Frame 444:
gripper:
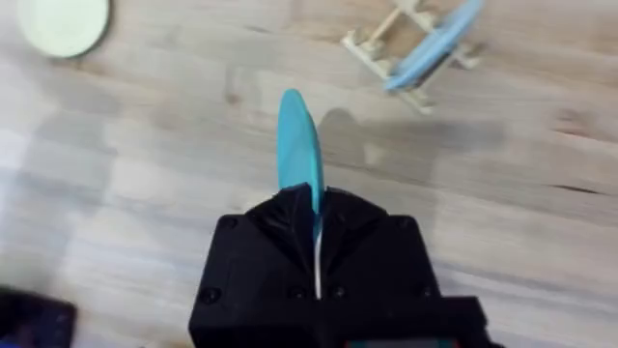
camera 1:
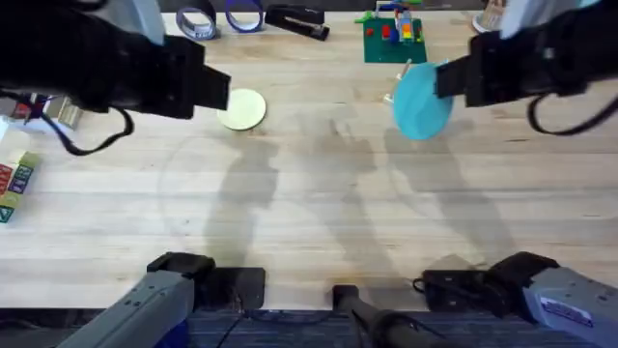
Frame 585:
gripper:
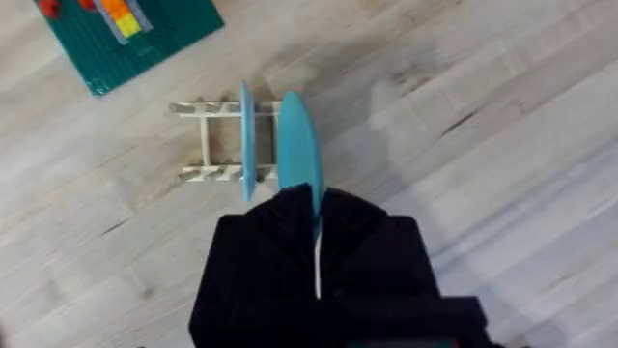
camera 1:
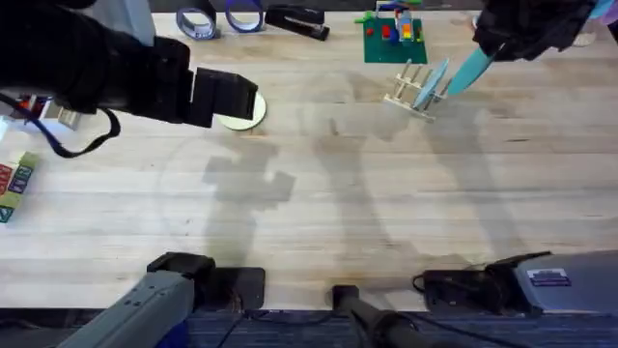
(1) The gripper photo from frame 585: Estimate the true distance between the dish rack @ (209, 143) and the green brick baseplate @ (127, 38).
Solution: Roughly 12.3 cm.
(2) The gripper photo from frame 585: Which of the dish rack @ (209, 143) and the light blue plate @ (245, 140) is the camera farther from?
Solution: The dish rack, by depth.
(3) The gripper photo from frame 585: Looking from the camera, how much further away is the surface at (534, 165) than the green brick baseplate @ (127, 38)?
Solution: Depth difference is 9.7 cm.
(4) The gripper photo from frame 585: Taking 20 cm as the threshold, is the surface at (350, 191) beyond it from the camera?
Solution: Yes.
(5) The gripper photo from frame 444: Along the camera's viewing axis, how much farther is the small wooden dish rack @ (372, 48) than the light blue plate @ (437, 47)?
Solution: Something like 10.1 cm.
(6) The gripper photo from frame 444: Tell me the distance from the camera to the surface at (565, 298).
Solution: Its depth is about 40.3 cm.
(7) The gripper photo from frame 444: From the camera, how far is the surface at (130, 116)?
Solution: Estimated at 43.2 cm.
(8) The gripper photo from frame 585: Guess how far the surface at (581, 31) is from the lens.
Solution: Around 39.6 cm.
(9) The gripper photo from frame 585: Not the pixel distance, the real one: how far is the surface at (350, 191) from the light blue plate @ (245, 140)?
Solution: ~16.8 cm
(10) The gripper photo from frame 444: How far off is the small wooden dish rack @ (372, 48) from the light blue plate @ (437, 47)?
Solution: About 11.3 cm.
